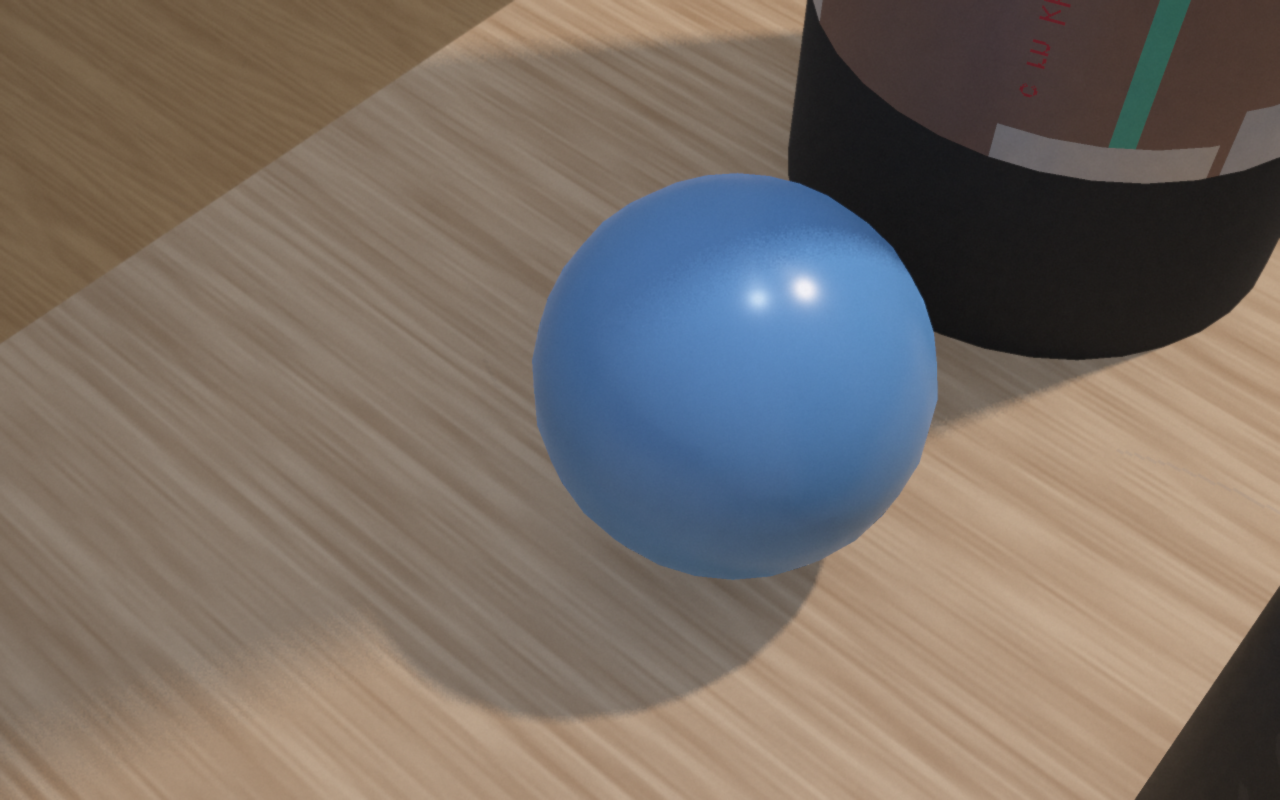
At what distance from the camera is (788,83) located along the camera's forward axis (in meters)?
0.29

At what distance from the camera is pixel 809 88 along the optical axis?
249 millimetres

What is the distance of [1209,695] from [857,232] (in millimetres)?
72

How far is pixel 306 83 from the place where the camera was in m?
1.41

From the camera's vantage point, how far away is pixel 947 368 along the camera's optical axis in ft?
0.81

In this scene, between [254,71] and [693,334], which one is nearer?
[693,334]

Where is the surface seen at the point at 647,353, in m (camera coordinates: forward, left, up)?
(0.183, -0.001, 0.006)

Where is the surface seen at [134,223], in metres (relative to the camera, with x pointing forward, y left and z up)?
(1.297, 0.436, 0.152)

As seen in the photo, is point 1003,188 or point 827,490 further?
point 1003,188

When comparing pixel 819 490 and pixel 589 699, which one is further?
pixel 589 699

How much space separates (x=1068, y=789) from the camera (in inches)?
7.93

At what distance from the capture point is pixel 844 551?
0.22 meters

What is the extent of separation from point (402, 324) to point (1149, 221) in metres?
0.12

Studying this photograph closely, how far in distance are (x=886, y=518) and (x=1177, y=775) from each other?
0.257ft

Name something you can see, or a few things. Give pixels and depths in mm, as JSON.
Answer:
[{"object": "ball", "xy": [735, 376], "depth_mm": 181}]

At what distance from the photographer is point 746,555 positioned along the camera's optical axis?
0.19m

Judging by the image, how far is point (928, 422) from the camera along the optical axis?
0.650 ft

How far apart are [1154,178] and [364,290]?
0.417 feet
